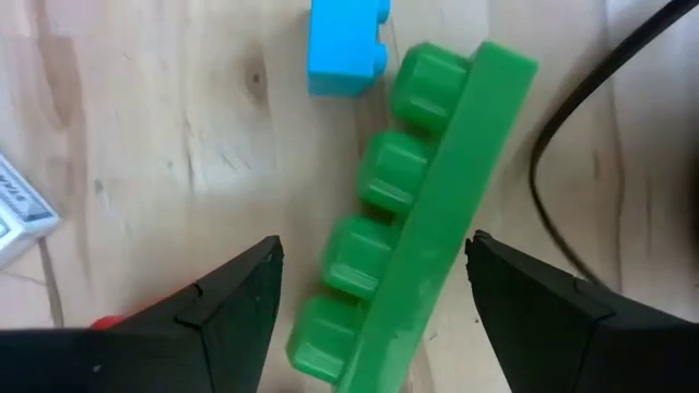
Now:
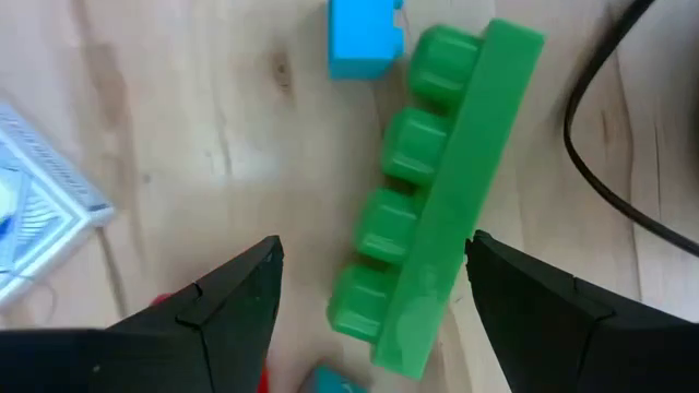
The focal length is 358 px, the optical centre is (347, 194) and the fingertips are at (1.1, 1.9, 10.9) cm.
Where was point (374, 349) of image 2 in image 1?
[335, 390]
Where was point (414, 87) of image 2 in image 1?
[397, 109]
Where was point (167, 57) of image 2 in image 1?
[131, 56]
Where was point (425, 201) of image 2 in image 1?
[401, 230]
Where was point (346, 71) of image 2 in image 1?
[326, 87]
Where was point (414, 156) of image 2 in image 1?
[392, 182]
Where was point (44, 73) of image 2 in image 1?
out of view
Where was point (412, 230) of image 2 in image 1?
[385, 261]
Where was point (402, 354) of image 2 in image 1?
[377, 389]
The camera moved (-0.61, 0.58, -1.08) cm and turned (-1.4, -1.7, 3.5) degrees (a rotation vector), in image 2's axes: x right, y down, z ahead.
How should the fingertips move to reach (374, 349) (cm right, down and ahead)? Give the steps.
Match in image 1: (335, 390)
Lens distortion: small
With the camera's turn undone = (335, 390) rotated by (1.4, 1.7, -3.5) degrees = (357, 379)
Parallax in y = 379 - 349 = 30 px
Pixels from centre = 379 - 194 = 185 px
Depth = (focal length × move down - pixels from centre × move ahead) / parallax = (358 × 0.58 - 185 × (-1.08)) / 30 = (207.64 - (-199.8)) / 30 = 407.44 / 30 = 13.6 cm
Right of the camera = (x - centre x) × depth / focal length = (374 - 347) × 13.6 / 358 = 1.0 cm
Down from the camera = (y - centre y) × depth / focal length = (349 - 194) × 13.6 / 358 = 5.9 cm
Offset = (right, down, depth) - fingertips = (1.0, 5.9, 13.6) - (1.1, 1.9, 10.9) = (-0.1, 4.0, 2.7) cm
Between the fingers? no
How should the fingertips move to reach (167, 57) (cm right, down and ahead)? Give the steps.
Match in image 1: (131, 56)
Lens distortion: small
With the camera's turn undone = (131, 56) rotated by (1.4, 1.7, -3.5) degrees = (135, 61)
Parallax in x = 135 - 167 = -32 px
Pixels from centre = 135 - 347 = -212 px
Depth = (focal length × move right - pixels from centre × move ahead) / parallax = (358 × (-0.61) - (-212) × (-1.08)) / (-32) = (-218.38 - 228.96) / (-32) = -447.34 / (-32) = 14.0 cm
Right of the camera = (x - centre x) × depth / focal length = (167 - 347) × 14.0 / 358 = -7.0 cm
Down from the camera = (y - centre y) × depth / focal length = (57 - 194) × 14.0 / 358 = -5.4 cm
Offset = (right, down, depth) - fingertips = (-7.0, -5.4, 14.0) - (1.1, 1.9, 10.9) = (-8.1, -7.3, 3.1) cm
Between the fingers? no
